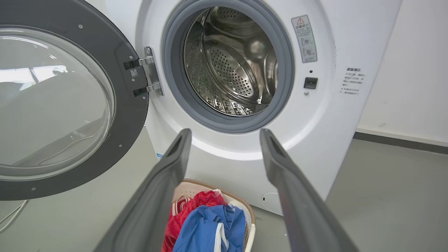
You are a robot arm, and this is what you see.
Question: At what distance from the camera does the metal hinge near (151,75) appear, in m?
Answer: 0.489 m

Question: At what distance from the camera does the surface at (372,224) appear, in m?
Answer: 0.550 m

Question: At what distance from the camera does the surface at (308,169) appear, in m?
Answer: 0.424 m

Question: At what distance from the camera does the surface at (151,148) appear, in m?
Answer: 0.970 m

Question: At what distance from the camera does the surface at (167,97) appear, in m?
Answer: 0.531 m

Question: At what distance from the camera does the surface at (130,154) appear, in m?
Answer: 0.936 m

